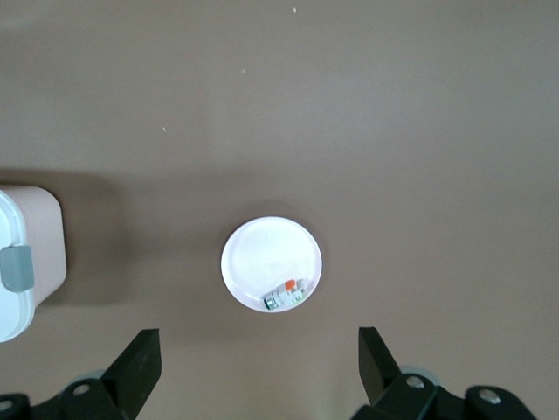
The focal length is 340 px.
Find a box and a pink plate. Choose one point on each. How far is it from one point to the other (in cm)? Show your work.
Box: at (17, 254), depth: about 46.2 cm
Pink plate: at (262, 254), depth: about 63.0 cm
Offset in the image plane: about 32.9 cm
Depth offset = 63.0 - 46.2 = 16.8 cm
Total distance = sqrt(offset in the image plane^2 + depth offset^2) = sqrt(32.9^2 + 16.8^2) = 36.9 cm
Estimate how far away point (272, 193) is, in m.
0.609
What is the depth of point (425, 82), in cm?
57.5
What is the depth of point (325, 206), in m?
0.616
